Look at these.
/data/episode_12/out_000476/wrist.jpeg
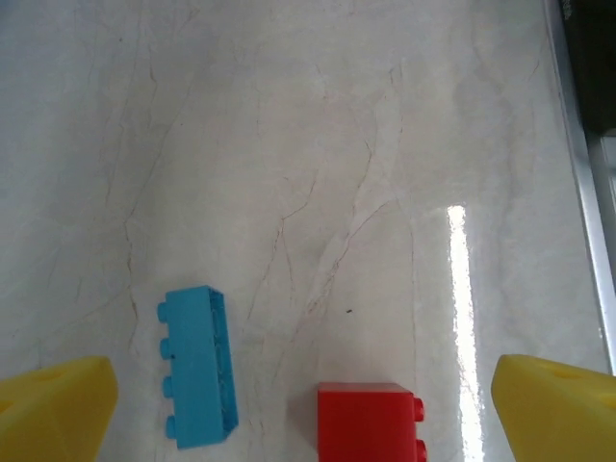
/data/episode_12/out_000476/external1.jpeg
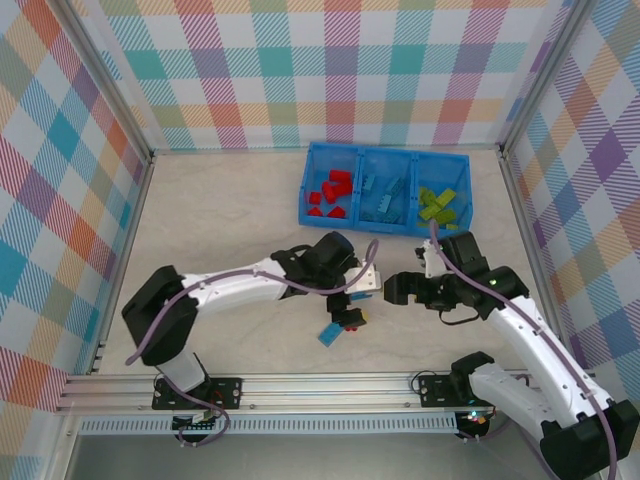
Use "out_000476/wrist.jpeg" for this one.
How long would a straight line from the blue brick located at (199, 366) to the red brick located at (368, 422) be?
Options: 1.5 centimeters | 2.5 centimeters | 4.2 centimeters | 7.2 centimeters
7.2 centimeters
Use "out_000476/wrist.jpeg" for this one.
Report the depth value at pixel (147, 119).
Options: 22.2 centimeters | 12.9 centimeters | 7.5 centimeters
22.2 centimeters
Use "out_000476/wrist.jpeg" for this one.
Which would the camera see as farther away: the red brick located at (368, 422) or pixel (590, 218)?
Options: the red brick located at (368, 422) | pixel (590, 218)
pixel (590, 218)
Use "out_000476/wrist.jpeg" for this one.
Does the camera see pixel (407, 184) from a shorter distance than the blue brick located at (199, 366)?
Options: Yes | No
No
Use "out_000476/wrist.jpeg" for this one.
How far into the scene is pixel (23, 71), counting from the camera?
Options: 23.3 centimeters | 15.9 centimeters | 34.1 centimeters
23.3 centimeters
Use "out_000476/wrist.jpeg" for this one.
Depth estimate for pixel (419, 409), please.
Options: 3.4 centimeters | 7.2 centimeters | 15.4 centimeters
15.4 centimeters
